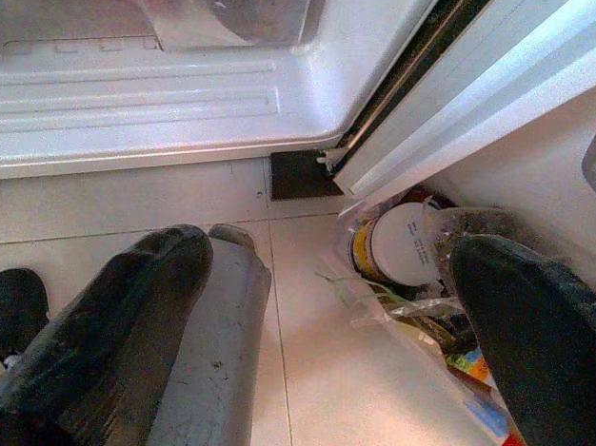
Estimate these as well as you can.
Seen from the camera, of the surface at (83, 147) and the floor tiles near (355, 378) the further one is the floor tiles near (355, 378).
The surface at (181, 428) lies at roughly 0.088 m from the camera.
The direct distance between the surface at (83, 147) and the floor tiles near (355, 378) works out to 0.489 m.
